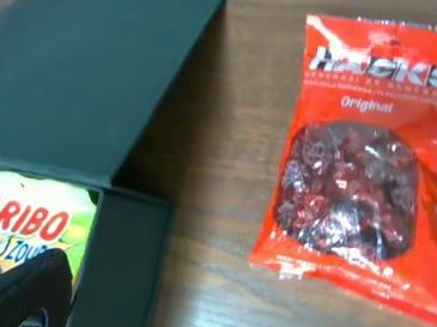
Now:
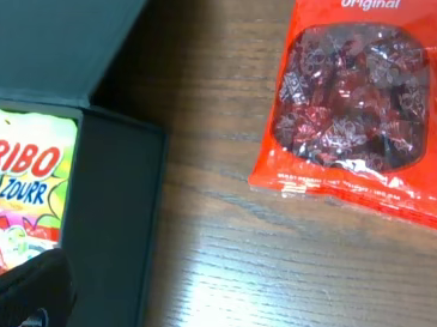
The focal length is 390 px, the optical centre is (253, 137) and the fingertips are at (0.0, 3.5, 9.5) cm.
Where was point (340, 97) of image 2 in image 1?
[337, 188]
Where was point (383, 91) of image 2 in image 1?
[377, 186]
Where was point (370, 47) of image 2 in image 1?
[366, 145]
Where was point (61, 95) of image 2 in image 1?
[86, 174]
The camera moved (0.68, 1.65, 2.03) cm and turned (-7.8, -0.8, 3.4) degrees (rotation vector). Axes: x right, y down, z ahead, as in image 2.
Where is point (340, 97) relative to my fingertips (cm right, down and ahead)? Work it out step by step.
In image 1: (337, 188)
Lens distortion: small
Corrected for the turn = (337, 188) rotated by (7.8, 0.8, -3.4) degrees = (343, 130)
Disparity in y = 130 - 97 = 33 px
Pixels from centre = 130 - 137 = -7 px
Depth = (focal length * move down - pixels from centre * move ahead) / disparity = (390 * 1.65 - (-7) * 2.03) / 33 = (643.5 - (-14.21)) / 33 = 657.71 / 33 = 19.9 cm
Right of the camera = (x - centre x) * depth / focal length = (340 - 253) * 19.9 / 390 = 4.4 cm
Down from the camera = (y - centre y) * depth / focal length = (97 - 137) * 19.9 / 390 = -2.0 cm
Offset = (right, down, depth) - fingertips = (4.4, -2.0, 19.9) - (0.0, 3.5, 9.5) = (4.4, -5.5, 10.4) cm
Between the fingers? no
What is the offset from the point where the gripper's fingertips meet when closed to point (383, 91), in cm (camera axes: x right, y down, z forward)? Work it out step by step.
In image 1: (377, 186)
Lens distortion: small
Corrected for the turn = (377, 186) rotated by (7.8, 0.8, -3.4) degrees = (383, 125)
Disparity in y = 125 - 91 = 34 px
Pixels from centre = 125 - 137 = -12 px
Depth = (focal length * move down - pixels from centre * move ahead) / disparity = (390 * 1.65 - (-12) * 2.03) / 34 = (643.5 - (-24.36)) / 34 = 667.86 / 34 = 19.6 cm
Right of the camera = (x - centre x) * depth / focal length = (383 - 253) * 19.6 / 390 = 6.5 cm
Down from the camera = (y - centre y) * depth / focal length = (91 - 137) * 19.6 / 390 = -2.3 cm
Offset = (right, down, depth) - fingertips = (6.5, -2.3, 19.6) - (0.0, 3.5, 9.5) = (6.5, -5.8, 10.1) cm
Between the fingers? no
